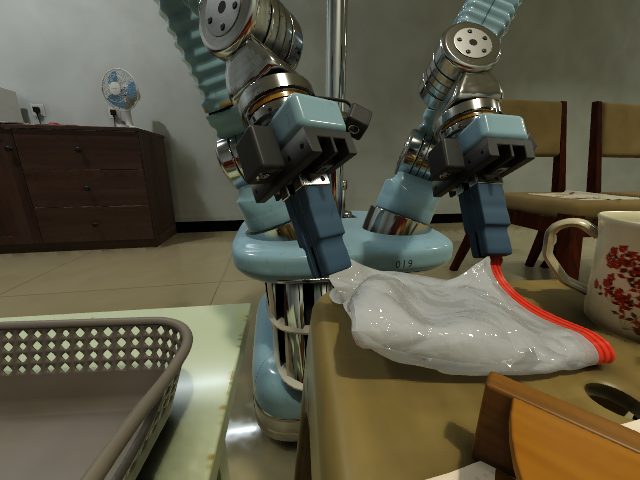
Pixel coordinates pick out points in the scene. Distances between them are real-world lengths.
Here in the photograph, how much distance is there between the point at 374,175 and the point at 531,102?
1389mm

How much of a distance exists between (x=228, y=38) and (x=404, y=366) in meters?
0.289

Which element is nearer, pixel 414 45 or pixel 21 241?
pixel 21 241

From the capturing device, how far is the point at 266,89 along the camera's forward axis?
0.676 ft

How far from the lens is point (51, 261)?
65.50 inches

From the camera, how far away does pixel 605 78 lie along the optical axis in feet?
9.073

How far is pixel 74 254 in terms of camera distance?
179.8 cm

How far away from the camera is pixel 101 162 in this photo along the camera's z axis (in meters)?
1.741

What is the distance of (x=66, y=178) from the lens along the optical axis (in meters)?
1.729

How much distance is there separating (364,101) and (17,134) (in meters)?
2.455

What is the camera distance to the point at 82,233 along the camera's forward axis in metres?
1.830

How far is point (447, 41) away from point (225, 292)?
4.020 feet

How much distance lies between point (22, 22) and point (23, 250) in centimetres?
158.9

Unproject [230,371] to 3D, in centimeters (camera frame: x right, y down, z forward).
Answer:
(-9.7, 14.3, 28.9)

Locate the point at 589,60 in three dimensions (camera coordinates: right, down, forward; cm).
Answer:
(272.2, -181.3, 268.2)

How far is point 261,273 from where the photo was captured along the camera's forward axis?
1.645ft

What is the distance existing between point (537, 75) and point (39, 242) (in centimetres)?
444.6

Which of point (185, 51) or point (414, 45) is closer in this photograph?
point (185, 51)

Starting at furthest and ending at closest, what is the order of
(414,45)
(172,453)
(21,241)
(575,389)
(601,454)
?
(414,45), (21,241), (172,453), (575,389), (601,454)

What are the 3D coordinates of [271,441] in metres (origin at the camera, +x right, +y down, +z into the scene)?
(-0.105, 0.438, 0.576)

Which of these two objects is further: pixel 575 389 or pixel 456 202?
pixel 456 202

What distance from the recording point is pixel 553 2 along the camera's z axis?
2468 millimetres

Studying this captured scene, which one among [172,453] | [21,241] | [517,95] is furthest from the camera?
[517,95]
